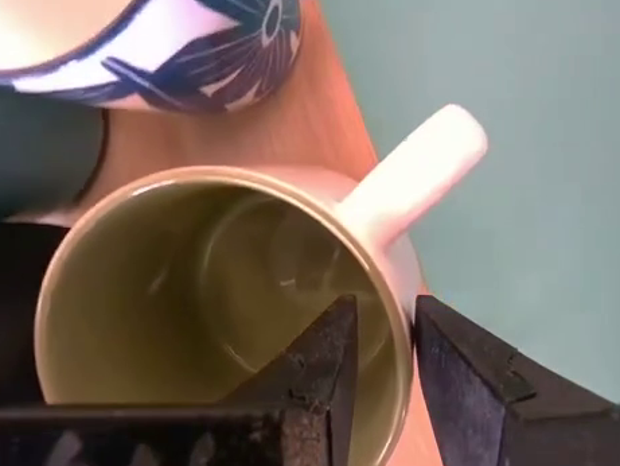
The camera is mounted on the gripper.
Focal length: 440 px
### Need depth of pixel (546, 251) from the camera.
29.7 centimetres.

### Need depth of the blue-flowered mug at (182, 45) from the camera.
9.5 centimetres.

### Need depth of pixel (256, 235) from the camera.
15.9 centimetres.

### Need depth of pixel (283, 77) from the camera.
17.0 centimetres.

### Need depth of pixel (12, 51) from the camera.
8.8 centimetres.

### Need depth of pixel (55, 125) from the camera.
16.9 centimetres.

